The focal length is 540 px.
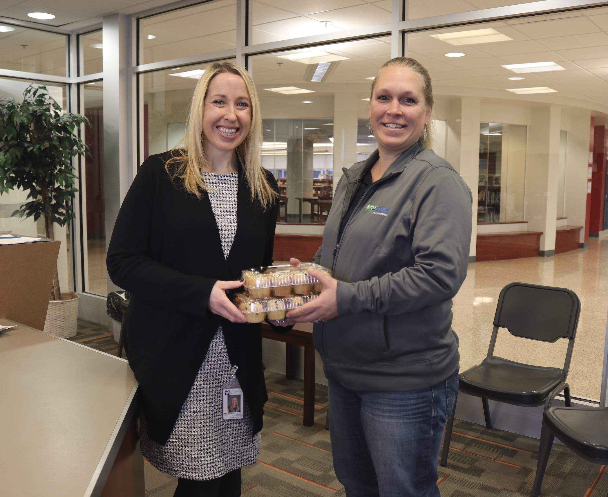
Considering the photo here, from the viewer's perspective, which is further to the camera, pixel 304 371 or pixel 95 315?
pixel 95 315

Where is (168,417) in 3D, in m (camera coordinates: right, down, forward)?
(-0.40, 0.50, 1.61)

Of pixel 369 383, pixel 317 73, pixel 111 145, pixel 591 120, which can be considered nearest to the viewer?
pixel 369 383

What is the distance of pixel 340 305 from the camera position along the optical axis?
146 centimetres

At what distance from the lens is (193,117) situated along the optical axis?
168 cm

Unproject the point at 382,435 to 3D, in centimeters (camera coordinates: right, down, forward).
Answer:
(22, 52, 151)

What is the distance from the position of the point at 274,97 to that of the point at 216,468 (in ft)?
12.3

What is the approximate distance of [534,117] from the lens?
3785mm

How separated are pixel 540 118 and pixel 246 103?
2782mm

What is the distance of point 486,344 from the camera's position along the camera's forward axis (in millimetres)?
4211

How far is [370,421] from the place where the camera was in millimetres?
1541

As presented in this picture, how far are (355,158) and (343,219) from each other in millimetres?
2959

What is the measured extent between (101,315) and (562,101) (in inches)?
198

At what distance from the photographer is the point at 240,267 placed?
1.69 metres

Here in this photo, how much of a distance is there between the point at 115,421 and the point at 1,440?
10.0 inches

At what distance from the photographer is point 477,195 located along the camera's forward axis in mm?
4328

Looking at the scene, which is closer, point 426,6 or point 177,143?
point 177,143

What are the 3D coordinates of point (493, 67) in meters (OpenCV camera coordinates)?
(1.33, -1.26, 3.82)

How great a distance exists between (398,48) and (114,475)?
3402 mm

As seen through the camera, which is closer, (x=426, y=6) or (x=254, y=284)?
(x=254, y=284)

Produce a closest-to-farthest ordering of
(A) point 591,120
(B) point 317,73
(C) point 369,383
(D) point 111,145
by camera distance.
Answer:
(C) point 369,383, (A) point 591,120, (B) point 317,73, (D) point 111,145

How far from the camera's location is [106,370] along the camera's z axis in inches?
69.7

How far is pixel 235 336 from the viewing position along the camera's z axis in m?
1.68
